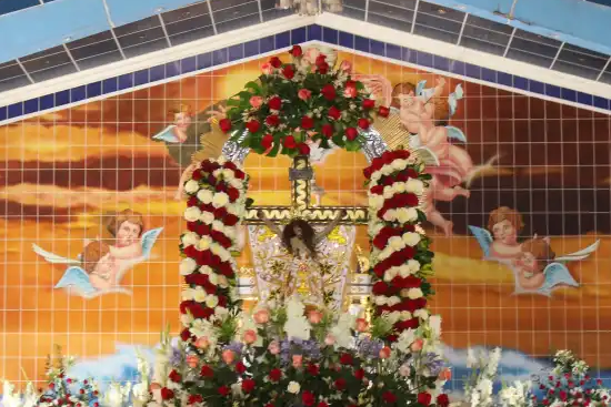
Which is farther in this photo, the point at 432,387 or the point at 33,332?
the point at 33,332

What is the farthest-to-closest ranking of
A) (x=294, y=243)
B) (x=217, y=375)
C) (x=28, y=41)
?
(x=28, y=41) → (x=294, y=243) → (x=217, y=375)

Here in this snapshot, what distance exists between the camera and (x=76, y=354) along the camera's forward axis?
15875 millimetres

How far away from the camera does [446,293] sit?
15931mm

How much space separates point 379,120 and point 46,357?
8.10 meters

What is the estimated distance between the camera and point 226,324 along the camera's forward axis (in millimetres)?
7877

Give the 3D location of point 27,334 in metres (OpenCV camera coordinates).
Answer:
(-3.07, 1.44, 15.94)

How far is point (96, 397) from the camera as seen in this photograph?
14650 mm

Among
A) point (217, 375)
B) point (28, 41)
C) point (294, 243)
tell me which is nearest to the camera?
point (217, 375)

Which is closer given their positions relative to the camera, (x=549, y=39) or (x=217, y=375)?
(x=217, y=375)

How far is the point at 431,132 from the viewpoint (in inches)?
642

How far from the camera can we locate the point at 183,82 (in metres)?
16.4

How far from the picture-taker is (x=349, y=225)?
13983 millimetres

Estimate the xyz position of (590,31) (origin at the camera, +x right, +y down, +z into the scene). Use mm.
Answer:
(2808, -1697, 14480)

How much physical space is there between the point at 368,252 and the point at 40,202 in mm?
3702

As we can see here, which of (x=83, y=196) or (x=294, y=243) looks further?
(x=83, y=196)

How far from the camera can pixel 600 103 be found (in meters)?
16.4

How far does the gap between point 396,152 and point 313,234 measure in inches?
28.4

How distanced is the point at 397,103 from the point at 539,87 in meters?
1.59

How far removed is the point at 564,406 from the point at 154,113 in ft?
18.2

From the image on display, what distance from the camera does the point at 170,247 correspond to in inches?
635

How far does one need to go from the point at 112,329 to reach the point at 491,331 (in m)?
4.14

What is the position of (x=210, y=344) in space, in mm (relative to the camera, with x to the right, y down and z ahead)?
(-491, 729, 7502)
